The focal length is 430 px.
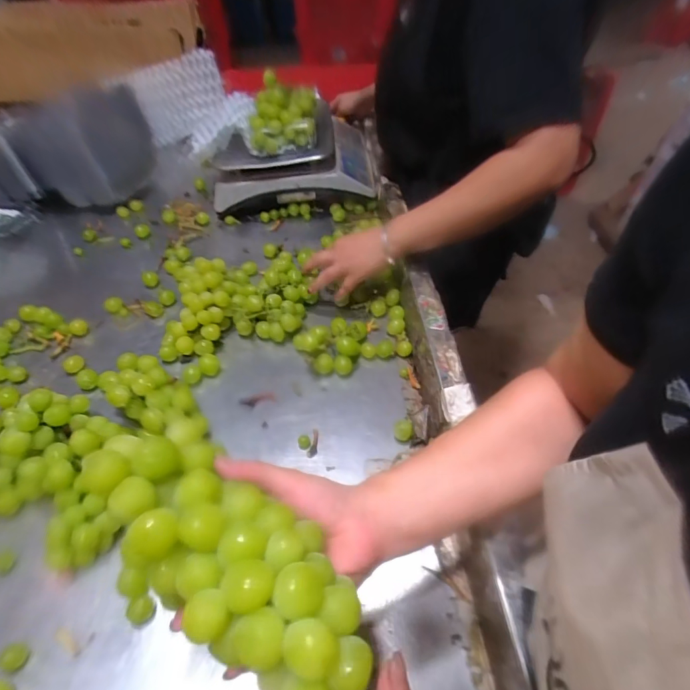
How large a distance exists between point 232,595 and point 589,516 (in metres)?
0.171

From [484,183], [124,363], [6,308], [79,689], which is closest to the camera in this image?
[79,689]

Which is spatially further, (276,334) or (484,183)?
(276,334)

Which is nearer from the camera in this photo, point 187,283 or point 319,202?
point 187,283

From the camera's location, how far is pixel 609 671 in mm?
147

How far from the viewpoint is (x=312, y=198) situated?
86.1cm

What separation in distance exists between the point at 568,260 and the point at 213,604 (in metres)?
2.078

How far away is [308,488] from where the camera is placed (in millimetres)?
296

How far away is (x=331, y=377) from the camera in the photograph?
60.2 cm

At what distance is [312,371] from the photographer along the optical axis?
0.604 m

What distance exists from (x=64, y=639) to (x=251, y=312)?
407 millimetres

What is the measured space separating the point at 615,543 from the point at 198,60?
121.3cm

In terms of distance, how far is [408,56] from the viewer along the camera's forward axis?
1.997 ft

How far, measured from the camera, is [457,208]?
1.821ft

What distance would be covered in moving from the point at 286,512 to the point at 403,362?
0.379 metres

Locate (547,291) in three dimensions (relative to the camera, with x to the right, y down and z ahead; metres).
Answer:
(0.862, -0.228, 1.835)

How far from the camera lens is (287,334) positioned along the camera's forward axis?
25.74 inches

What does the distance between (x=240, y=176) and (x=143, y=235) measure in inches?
9.13

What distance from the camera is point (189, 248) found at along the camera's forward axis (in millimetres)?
779

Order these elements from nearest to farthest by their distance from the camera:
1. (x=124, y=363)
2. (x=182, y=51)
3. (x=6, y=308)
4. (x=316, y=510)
(x=316, y=510)
(x=124, y=363)
(x=6, y=308)
(x=182, y=51)

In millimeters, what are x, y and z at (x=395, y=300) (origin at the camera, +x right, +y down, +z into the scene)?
(83, -73, 701)

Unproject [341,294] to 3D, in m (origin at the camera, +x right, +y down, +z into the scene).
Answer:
(-0.006, -0.078, 0.660)
